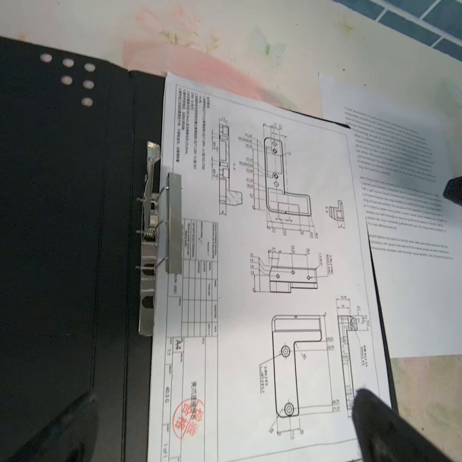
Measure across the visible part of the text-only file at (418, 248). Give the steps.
Real size: about 30.6 cm
Endpoints: (375, 94), (448, 354)
Size in pixels = sqrt((448 - 375)^2 + (354 - 94)^2) = 270 px
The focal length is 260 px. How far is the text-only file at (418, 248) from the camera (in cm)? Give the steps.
Distance from the camera = focal length * real size / size in pixels = 260 * 30.6 / 270 = 29.5 cm
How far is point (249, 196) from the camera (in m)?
0.232
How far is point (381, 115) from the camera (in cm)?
33.3
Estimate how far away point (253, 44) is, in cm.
28.0
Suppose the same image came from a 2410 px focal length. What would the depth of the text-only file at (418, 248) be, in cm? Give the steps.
Distance from the camera = focal length * real size / size in pixels = 2410 * 30.6 / 270 = 273.1 cm
